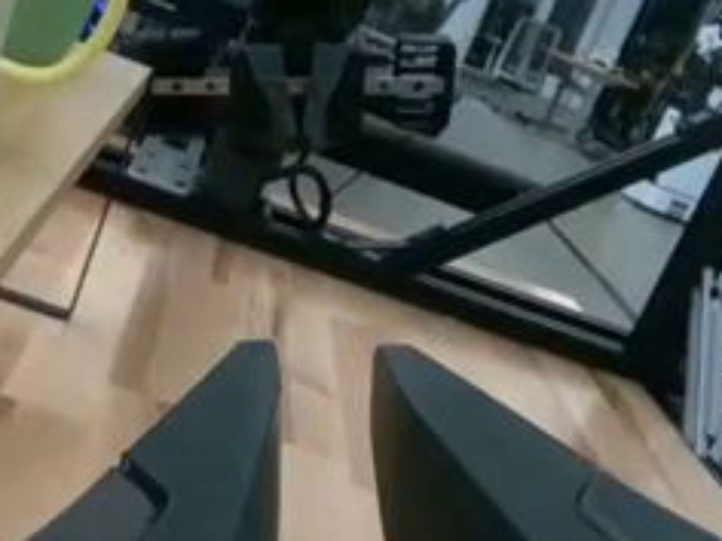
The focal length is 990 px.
the point at (702,291)–the point at (717,203) distance (inches)	2.8
the point at (674,181) distance from lens (inches)	35.6
the point at (81,117) range from camera (inches)	14.6
shallower of the point at (717,203) and the point at (270,398)	point at (270,398)
the point at (702,291) z distance from camera (inches)	32.1
depth at the point at (402,267) (inches)	32.7
